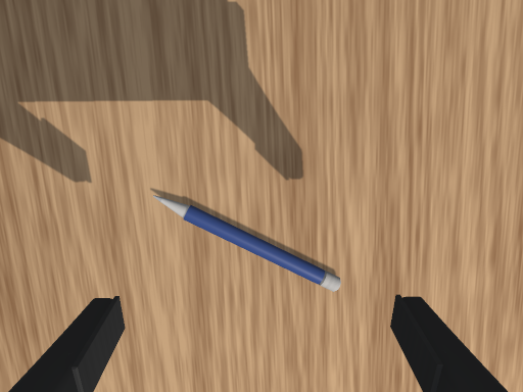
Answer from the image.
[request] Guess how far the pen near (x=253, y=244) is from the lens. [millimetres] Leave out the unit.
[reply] 146
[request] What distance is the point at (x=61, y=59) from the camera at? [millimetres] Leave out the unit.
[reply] 136
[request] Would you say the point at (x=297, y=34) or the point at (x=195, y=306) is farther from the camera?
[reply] point at (x=195, y=306)
